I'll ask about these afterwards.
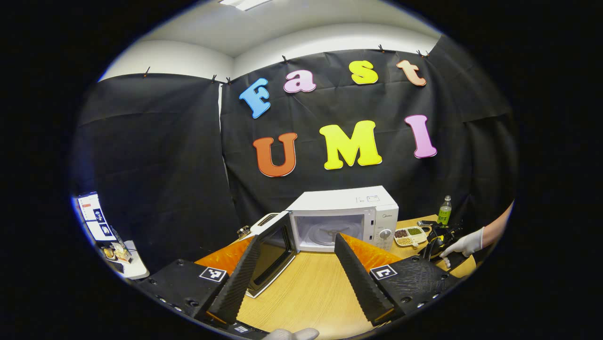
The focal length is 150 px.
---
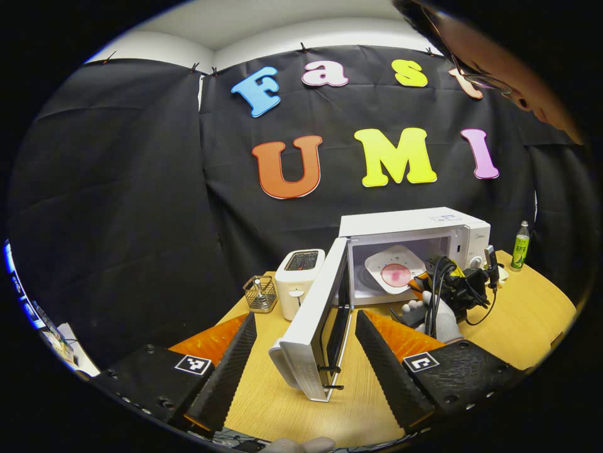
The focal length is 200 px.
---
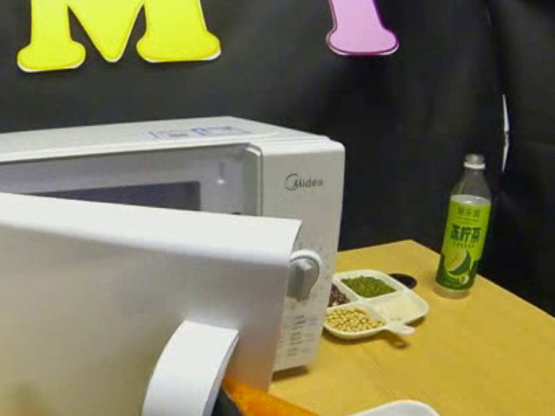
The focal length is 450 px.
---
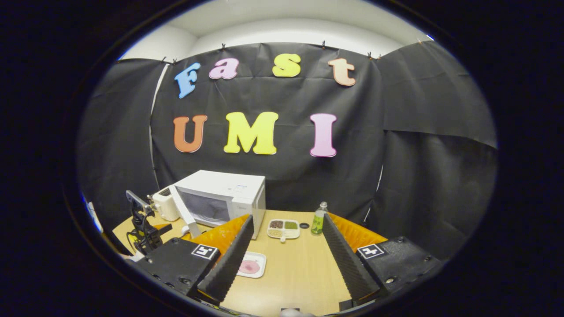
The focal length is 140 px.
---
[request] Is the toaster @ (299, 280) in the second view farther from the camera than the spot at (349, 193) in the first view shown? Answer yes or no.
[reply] no
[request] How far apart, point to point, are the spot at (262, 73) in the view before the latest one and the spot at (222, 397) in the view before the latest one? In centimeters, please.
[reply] 69.8
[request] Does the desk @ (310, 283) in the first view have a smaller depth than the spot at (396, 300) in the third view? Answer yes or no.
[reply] yes
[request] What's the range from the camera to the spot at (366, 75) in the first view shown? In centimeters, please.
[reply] 73.0
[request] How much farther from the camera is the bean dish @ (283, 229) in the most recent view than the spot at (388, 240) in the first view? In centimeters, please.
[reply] 23.1
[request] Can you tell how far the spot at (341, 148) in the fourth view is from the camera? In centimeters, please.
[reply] 88.2
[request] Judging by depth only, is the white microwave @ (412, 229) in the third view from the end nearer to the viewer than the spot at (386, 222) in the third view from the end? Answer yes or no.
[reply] yes
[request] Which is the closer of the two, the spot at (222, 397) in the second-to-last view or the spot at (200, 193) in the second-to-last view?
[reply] spot at (222, 397) in the second-to-last view
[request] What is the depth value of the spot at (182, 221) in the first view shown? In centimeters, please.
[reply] 72.0
